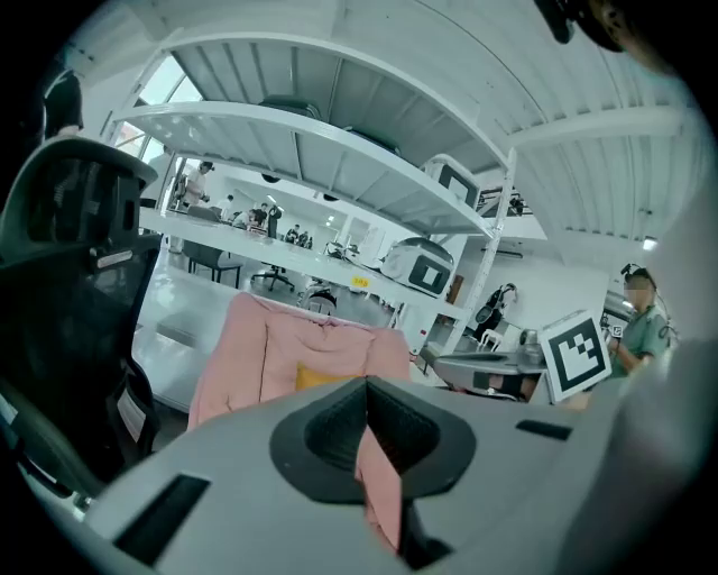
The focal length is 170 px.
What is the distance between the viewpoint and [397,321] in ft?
4.374

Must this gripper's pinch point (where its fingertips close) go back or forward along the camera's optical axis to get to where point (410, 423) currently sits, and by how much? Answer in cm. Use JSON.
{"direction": "back", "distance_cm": 4.5}

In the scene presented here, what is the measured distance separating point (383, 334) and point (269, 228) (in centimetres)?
231.3

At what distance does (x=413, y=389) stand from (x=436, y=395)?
0.047 feet

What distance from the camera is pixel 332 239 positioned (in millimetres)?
5702

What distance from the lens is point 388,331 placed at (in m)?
0.665

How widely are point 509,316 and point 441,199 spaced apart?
402.4 centimetres

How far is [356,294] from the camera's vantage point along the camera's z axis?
4.240 meters

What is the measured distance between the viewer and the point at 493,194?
10.344 ft

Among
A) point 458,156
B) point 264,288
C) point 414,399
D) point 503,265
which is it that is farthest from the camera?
point 503,265

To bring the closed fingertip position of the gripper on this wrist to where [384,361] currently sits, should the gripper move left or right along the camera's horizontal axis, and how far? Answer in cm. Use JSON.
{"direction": "right", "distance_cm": 7.4}

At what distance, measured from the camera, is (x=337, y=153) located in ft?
1.775

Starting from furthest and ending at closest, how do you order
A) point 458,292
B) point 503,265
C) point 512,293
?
point 458,292 > point 503,265 > point 512,293

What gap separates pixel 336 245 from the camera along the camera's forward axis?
5.340 m

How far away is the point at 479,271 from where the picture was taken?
74.7 cm

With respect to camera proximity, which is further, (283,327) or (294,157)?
(294,157)

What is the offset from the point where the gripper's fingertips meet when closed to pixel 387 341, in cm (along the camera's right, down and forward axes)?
(9.1, 15.2, 52.0)

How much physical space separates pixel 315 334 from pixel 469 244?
5120mm

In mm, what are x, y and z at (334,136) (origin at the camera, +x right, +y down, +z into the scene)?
(-84, -475, 420)

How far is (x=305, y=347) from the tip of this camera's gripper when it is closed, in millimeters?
464

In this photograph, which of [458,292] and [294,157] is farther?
[458,292]

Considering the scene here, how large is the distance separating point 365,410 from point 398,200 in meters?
0.922

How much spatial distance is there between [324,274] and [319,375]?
317 millimetres

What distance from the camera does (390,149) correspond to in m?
0.645

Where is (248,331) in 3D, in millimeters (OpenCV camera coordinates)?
(-333, 127, 436)

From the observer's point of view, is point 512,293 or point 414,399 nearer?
point 414,399

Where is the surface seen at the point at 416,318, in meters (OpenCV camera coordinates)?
(0.424, 0.231, 1.264)
